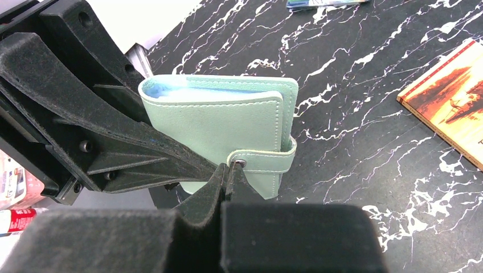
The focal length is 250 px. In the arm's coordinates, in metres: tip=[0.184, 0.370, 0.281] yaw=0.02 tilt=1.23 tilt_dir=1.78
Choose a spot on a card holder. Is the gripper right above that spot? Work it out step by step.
Card holder: at (225, 114)
Going straight down, the gripper lands at: (315, 198)
Offset right in the picture ~ 0.019 m (as if seen from straight overhead; perspective puts the point's pixel left of the landing spot)
Offset up in the picture ~ 0.018 m
Picture right, in the arm's axes = (cos(yaw), sin(yaw)) = (cos(0.02), sin(0.02)) = (1.000, 0.020)
Picture up, in the arm's axes = (-sin(yaw), cos(yaw)) = (-0.020, 1.000)
Move = offset right * picture right + offset up * picture up = 0.019 * (1.000, 0.020) + 0.018 * (-0.020, 1.000) = (0.019, 0.018) m
New position = tip + move = (0.184, 0.370) + (0.019, 0.018) = (0.203, 0.388) m
Distance to move = sqrt(0.019**2 + 0.018**2) = 0.026 m
Lined up (within 0.02 m)? 0.026 >= 0.02, so no
